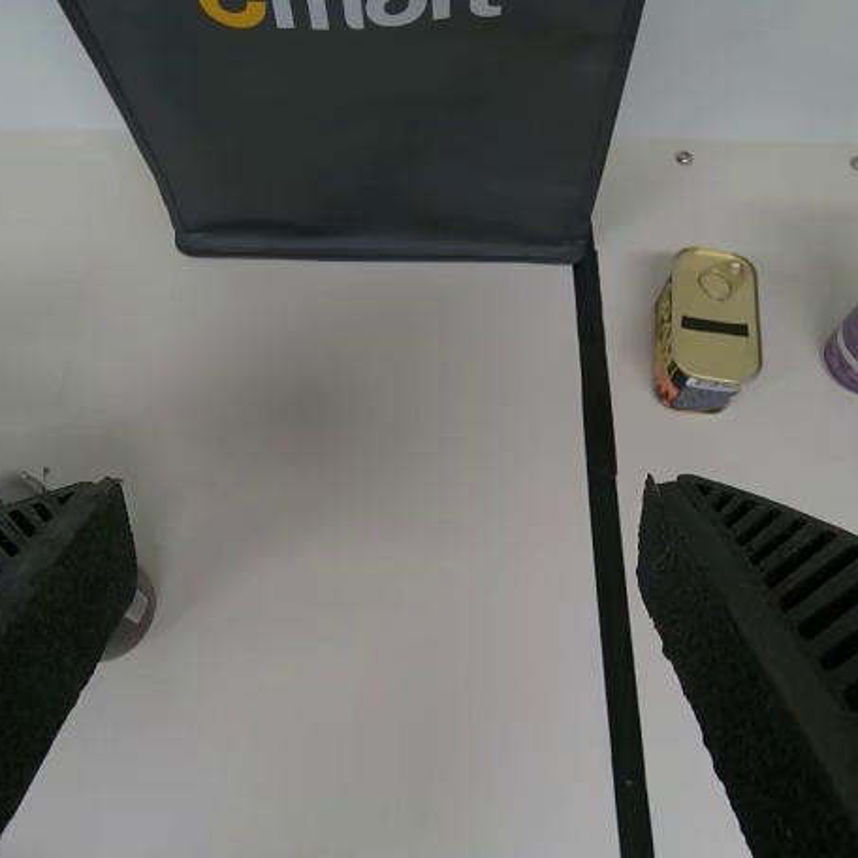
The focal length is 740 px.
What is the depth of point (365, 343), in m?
0.51
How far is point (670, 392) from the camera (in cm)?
47.2
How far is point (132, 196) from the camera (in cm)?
55.9
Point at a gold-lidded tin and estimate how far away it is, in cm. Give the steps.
Position in the image: (708, 315)
Edge pixels: (708, 249), (708, 411)
Span in pixels = 411 - 249 = 162 px
True span ≈ 10.7 cm
Distance = focal length · true span / span in pixels = 740 · 10.7 / 162 = 48.9 cm
